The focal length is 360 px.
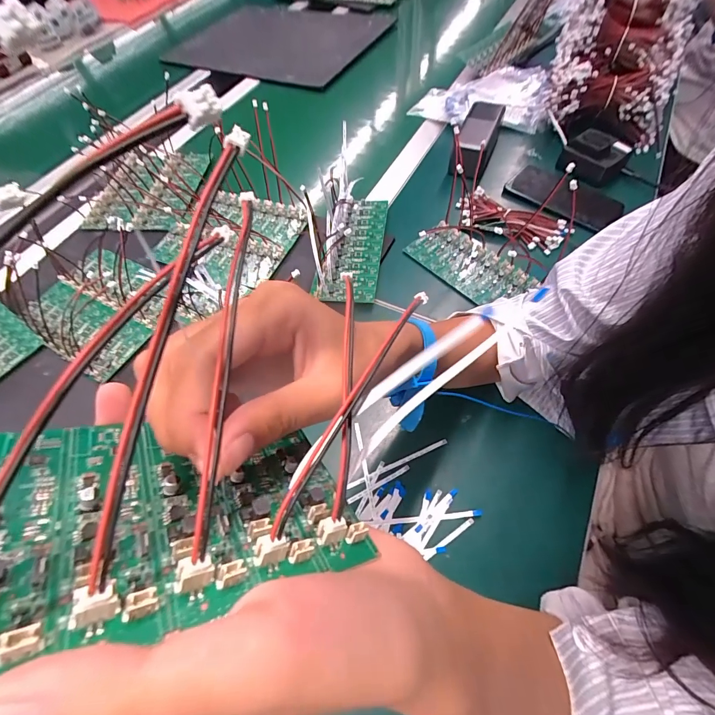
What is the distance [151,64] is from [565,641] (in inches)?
49.94

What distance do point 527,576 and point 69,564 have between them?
32.2 cm

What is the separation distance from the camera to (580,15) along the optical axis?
590 mm

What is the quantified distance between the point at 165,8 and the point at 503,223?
1277 millimetres

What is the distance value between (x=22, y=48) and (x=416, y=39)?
1.175m

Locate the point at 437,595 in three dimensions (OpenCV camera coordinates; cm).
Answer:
(2.7, 8.1, 12.4)

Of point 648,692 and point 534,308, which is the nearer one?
point 648,692

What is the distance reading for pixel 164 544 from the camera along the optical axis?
0.352 feet

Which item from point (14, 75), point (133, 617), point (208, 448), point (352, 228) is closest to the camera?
point (133, 617)

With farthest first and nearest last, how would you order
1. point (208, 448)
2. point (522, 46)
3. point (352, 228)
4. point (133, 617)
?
point (522, 46) > point (352, 228) > point (208, 448) > point (133, 617)

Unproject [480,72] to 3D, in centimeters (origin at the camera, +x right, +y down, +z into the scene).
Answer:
(24.4, -56.4, 71.7)

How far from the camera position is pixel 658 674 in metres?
0.189

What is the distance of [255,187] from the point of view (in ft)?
1.789

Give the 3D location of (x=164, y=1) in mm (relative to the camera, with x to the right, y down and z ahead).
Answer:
(-570, -1051, 1071)

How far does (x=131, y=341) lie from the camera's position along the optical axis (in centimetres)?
44.8

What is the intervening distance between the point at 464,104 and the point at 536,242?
1.116 ft

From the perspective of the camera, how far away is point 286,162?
1.191m

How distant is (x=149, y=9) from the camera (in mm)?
1079

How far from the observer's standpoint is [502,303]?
33.6 centimetres

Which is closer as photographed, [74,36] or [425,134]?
[425,134]

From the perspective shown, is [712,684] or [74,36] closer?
[712,684]

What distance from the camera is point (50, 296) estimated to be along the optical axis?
0.505 m

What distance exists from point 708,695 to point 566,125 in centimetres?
70.6
